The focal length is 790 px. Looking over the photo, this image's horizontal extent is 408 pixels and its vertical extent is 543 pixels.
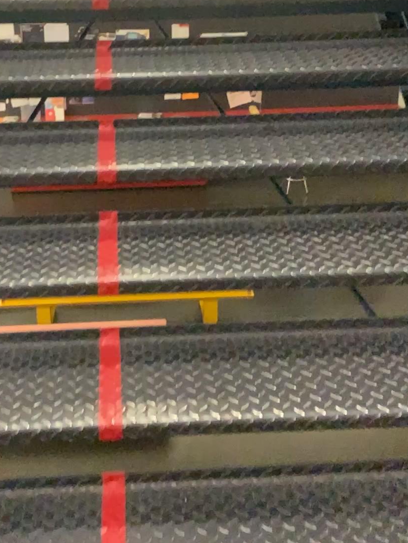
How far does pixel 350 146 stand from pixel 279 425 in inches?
32.6

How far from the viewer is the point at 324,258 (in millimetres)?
1923

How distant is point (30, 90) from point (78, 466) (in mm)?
1085

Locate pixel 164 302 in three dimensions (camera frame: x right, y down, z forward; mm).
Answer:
(-94, 74, 1888)

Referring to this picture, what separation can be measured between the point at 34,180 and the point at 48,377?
0.60 metres

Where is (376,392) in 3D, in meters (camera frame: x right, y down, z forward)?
(0.37, 0.26, 1.77)

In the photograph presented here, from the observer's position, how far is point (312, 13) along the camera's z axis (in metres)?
2.52

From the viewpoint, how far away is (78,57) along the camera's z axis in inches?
91.2

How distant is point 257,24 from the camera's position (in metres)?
2.48

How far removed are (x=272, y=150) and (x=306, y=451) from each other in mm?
806

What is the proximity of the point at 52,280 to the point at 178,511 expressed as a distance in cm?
58

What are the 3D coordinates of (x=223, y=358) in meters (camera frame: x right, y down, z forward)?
(0.04, 0.20, 1.87)

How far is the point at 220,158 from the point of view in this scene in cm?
213

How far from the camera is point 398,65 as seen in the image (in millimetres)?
2367

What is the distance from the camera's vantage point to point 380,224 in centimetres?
207

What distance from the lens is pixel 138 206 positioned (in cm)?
213

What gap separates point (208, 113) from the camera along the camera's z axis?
2276mm
